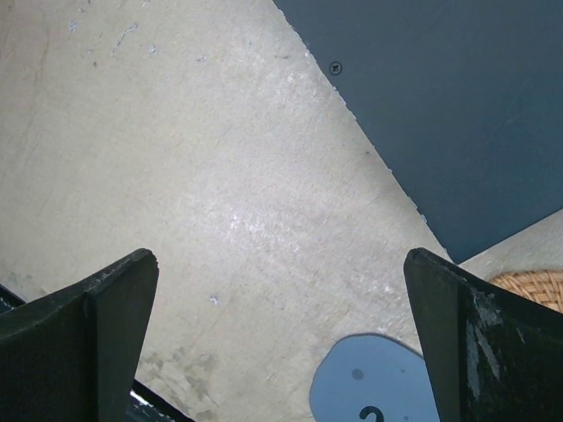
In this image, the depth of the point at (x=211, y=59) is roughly 26.1 cm.
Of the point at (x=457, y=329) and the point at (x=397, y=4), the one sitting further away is the point at (x=397, y=4).
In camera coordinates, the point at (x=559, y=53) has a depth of 15.7 cm.
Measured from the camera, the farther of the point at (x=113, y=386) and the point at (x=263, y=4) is the point at (x=263, y=4).
